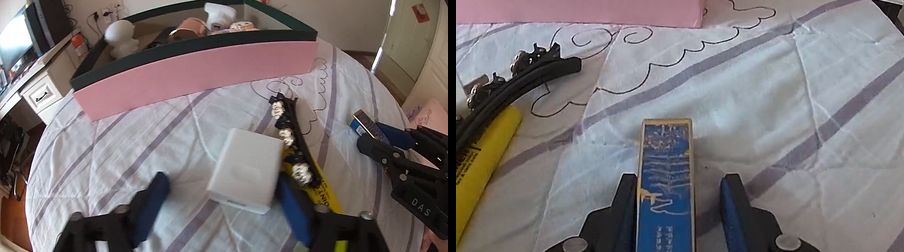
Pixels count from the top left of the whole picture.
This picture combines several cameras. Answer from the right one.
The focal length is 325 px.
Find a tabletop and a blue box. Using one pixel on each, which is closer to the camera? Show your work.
Tabletop: pixel (816, 102), depth ≈ 14.6 cm
Blue box: pixel (665, 212), depth ≈ 9.8 cm
Comparison: 9.8 < 14.6
Answer: blue box
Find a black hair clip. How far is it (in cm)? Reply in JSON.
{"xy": [512, 86], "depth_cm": 14.1}
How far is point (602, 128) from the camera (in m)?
0.141
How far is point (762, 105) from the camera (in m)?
0.146
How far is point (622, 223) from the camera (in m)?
0.089
